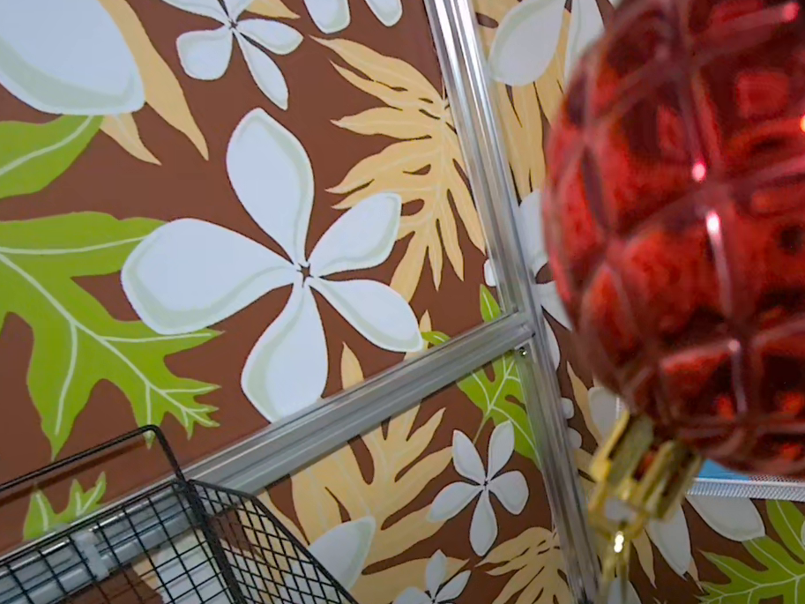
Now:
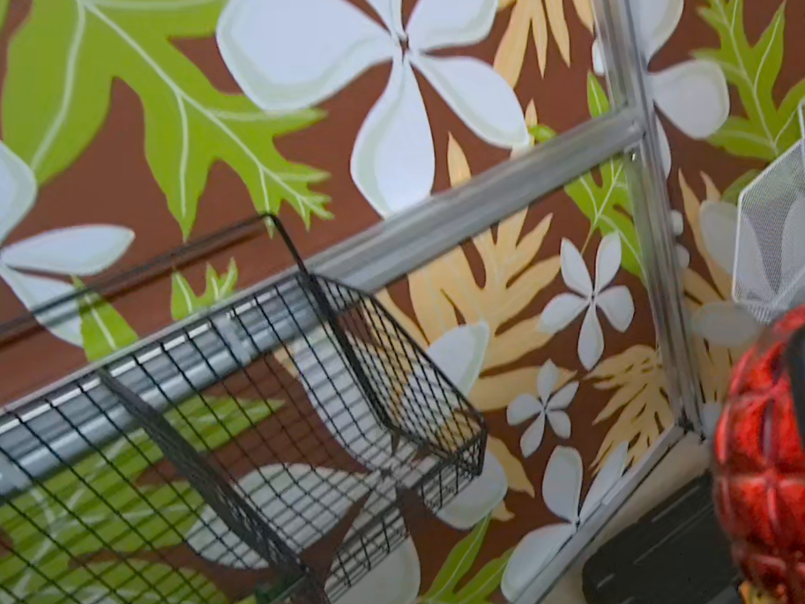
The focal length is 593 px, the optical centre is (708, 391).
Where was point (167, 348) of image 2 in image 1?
[13, 568]
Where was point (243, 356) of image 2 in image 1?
[100, 571]
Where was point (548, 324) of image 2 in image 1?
[438, 513]
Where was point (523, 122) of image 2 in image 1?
[417, 329]
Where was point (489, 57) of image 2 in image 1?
[387, 278]
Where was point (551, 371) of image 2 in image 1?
[440, 562]
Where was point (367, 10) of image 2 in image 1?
[272, 246]
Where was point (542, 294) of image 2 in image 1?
[432, 485]
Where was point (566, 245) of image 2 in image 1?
[458, 436]
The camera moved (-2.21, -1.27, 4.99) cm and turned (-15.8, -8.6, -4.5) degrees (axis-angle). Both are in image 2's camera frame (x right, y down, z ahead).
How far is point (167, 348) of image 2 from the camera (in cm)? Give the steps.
Same point in image 1: (13, 568)
Lens distortion: small, but non-square pixels can throw off triangulation
Depth by eye ≈ 33.8 cm
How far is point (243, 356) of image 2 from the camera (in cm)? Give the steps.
Same point in image 1: (100, 571)
Lens distortion: small, but non-square pixels can throw off triangulation
Depth by eye ≈ 36.7 cm
